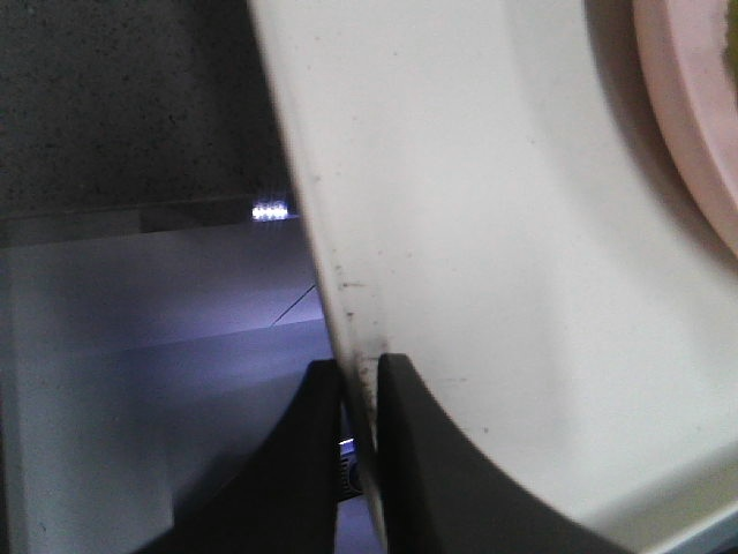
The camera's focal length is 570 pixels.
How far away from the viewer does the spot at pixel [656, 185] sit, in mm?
I'd say 154 millimetres.
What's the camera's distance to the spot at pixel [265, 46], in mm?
About 128 millimetres from the camera.
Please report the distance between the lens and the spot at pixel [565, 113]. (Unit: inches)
Estimated at 5.8 inches.
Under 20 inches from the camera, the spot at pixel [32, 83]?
yes
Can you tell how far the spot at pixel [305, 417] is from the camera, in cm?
It's roughly 8.9 centimetres from the lens.
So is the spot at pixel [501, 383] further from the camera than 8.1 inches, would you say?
no
